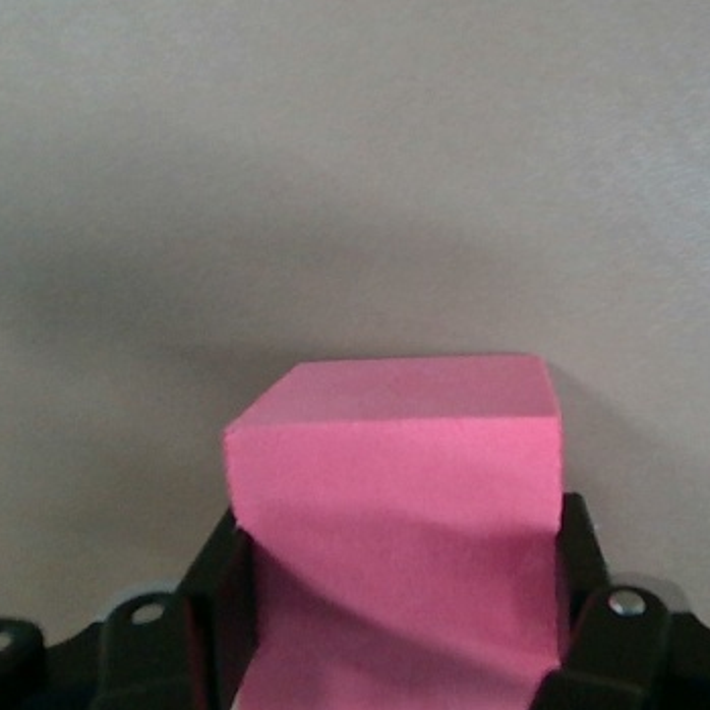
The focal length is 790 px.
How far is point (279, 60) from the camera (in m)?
0.19
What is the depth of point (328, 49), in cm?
19.2
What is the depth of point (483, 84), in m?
0.19
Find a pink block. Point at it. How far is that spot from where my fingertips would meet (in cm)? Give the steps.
Where the fingertips would meet: pixel (408, 527), depth ~ 16.4 cm
Pink block: pixel (395, 483), depth ~ 13.8 cm
Forward = object depth - fingertip depth = 13.8 - 16.4 = -2.6 cm
Right of the fingertips ~ -0.1 cm
Down from the fingertips ~ -1.7 cm
Straight-line distance = sqrt(forward**2 + right**2 + down**2) = sqrt((-2.6)**2 + (-0.1)**2 + (-1.7)**2) = 3.1 cm
